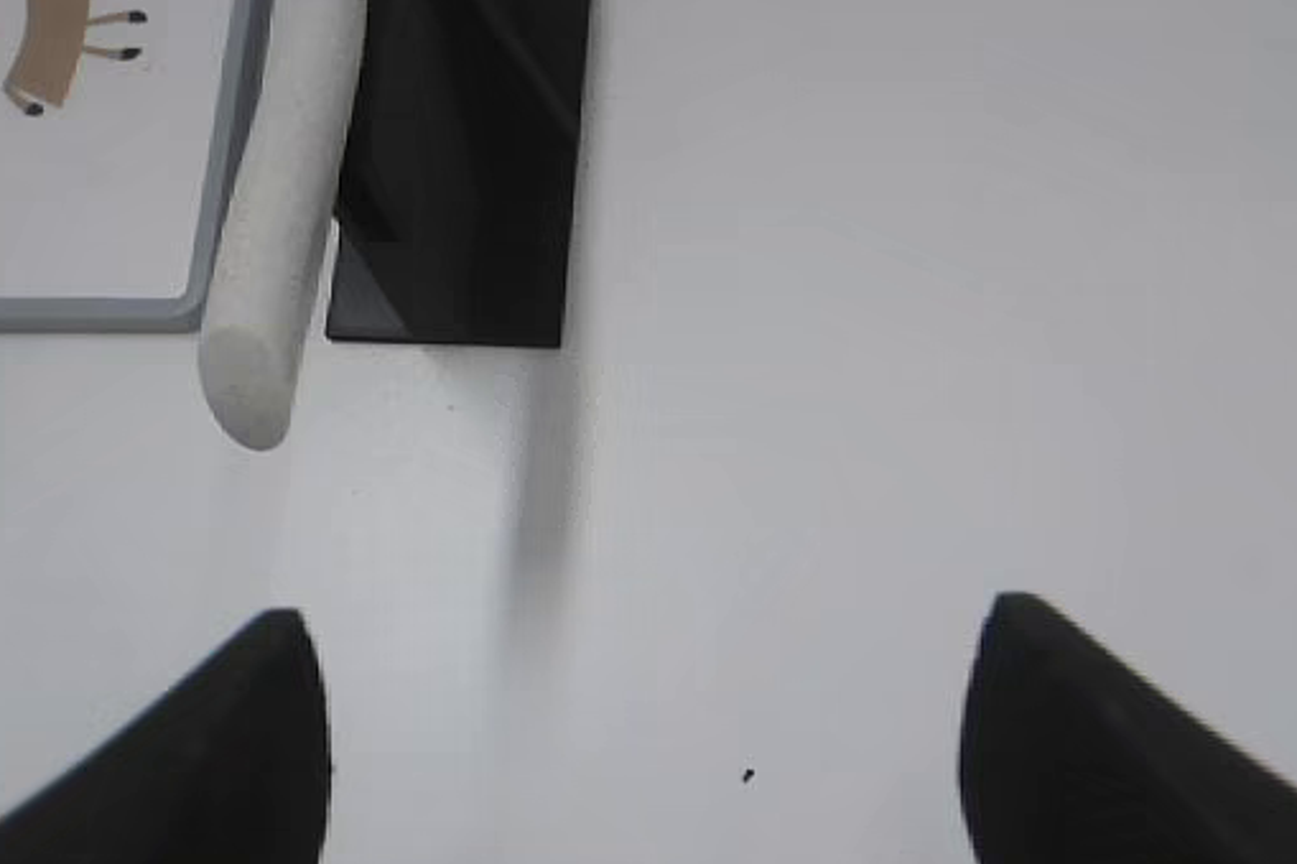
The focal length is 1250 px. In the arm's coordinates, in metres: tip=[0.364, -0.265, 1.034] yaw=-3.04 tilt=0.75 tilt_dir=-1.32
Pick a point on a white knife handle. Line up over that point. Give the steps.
White knife handle: pixel (276, 230)
Where the gripper would land: (758, 795)
Offset right in the image ≈ -0.090 m
Offset up in the image ≈ 0.111 m
Image right, in the arm's axes = (cos(yaw), sin(yaw)) = (cos(-3.04), sin(-3.04)) = (-0.995, -0.101)
Image up, in the arm's axes = (-sin(yaw), cos(yaw)) = (0.101, -0.995)
Move = offset right × image right + offset up × image up = -0.090 × (-0.995, -0.101) + 0.111 × (0.101, -0.995) = (0.101, -0.101) m
New position = tip + move = (0.364, -0.265) + (0.101, -0.101) = (0.465, -0.366) m
Distance to move = √(0.101² + (-0.101)²) = 0.143 m
Already lined up (within 0.02 m)? 0.143 ≥ 0.02, so no
